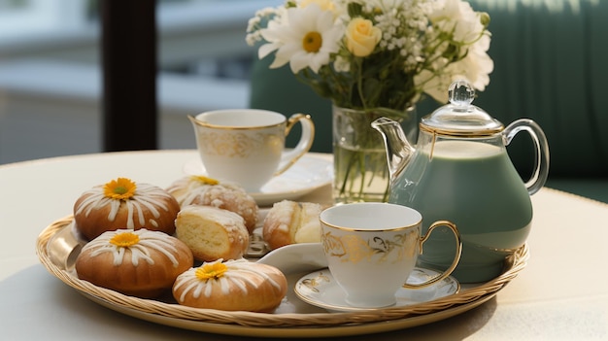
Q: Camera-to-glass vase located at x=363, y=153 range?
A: 1.50 metres.
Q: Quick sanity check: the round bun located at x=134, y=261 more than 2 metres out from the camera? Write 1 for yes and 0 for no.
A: 0
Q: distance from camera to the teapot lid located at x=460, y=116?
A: 1.27 metres.
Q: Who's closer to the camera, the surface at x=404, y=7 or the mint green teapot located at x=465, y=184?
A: The mint green teapot located at x=465, y=184.
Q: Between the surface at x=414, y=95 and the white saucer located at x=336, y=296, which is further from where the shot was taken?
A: The surface at x=414, y=95.
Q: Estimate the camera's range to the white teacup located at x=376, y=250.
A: 1.16 metres.
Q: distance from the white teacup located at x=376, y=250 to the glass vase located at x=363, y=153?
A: 0.35 metres.
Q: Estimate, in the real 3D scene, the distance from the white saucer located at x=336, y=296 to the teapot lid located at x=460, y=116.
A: 0.21 metres.
